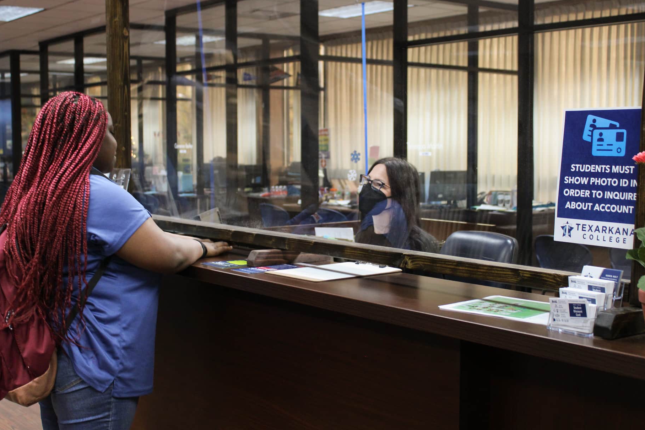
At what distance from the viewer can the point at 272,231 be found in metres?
2.57

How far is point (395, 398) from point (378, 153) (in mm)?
1484

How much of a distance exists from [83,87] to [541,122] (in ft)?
29.1

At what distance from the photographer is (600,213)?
1.54m

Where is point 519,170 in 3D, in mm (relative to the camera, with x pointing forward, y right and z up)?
(3149, 902, 205)

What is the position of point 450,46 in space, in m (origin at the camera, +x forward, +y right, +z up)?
(3.09, 0.57, 0.76)

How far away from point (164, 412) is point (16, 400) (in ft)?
3.01

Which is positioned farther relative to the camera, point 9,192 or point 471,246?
point 471,246

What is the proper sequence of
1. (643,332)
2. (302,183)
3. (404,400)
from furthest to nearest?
(302,183), (404,400), (643,332)

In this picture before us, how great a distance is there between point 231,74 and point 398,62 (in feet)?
10.1

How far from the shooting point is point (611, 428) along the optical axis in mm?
1408

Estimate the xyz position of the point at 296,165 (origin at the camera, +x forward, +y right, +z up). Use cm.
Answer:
(594, -23, 43)

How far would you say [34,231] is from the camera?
1.71 meters

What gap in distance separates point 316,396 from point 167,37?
4.46m

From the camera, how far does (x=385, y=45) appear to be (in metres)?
2.90

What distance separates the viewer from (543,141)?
2.41 m

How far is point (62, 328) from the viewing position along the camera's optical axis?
173 cm

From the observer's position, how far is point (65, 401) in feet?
5.75

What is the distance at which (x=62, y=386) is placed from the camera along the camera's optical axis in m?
1.75

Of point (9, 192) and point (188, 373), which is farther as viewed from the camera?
point (188, 373)

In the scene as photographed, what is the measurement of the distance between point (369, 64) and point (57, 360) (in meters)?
2.20

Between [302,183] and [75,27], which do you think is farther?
[75,27]

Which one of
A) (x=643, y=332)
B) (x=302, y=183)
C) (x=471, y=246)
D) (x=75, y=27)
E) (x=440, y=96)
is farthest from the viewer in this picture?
(x=75, y=27)
